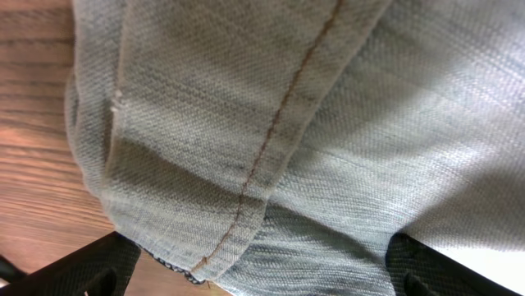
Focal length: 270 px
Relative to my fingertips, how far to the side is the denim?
right 8 millimetres
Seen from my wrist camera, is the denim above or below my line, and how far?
up 48 millimetres
